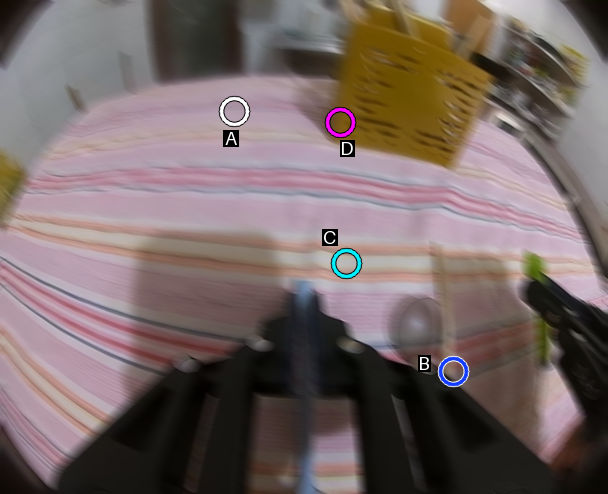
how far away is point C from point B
10.3 cm

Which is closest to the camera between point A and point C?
point C

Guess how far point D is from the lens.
20.9 cm

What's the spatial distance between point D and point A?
13.3 cm

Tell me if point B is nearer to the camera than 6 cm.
no

